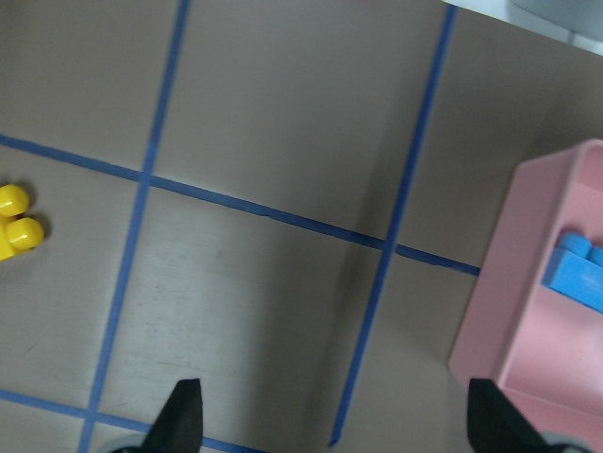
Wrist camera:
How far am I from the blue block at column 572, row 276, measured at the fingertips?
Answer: 13.6 inches
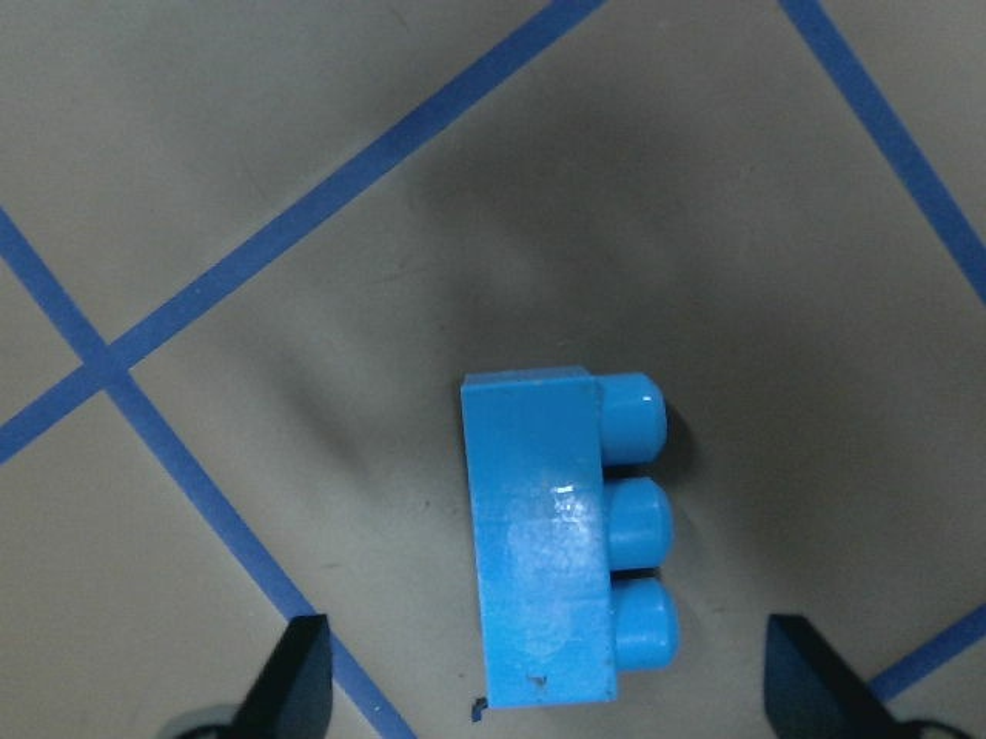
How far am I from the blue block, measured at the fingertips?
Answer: 1.7 inches
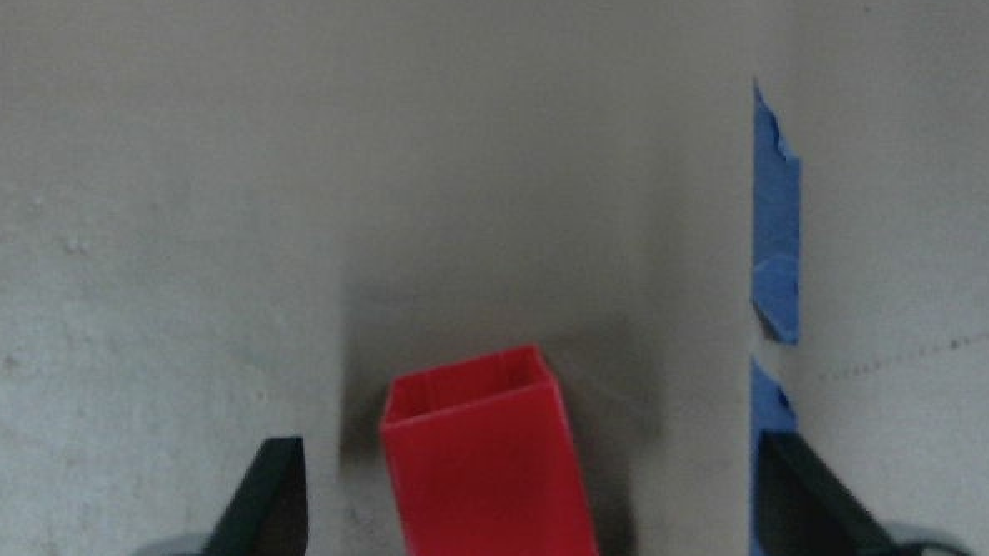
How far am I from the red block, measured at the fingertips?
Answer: 1.5 inches
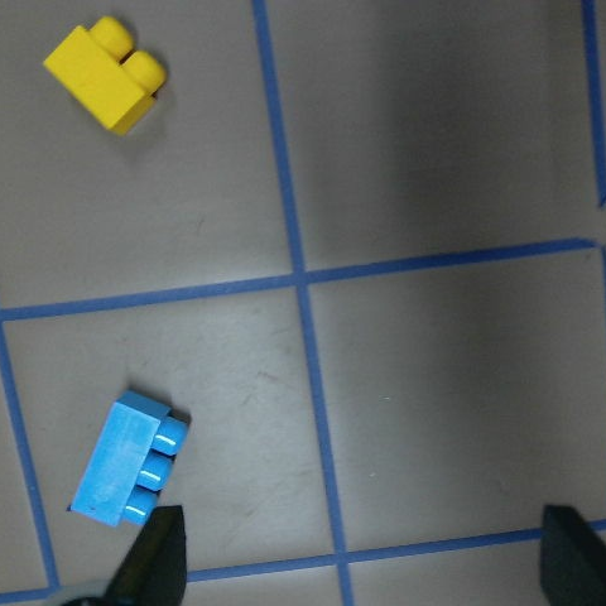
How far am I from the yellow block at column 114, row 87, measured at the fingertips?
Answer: 13.9 inches
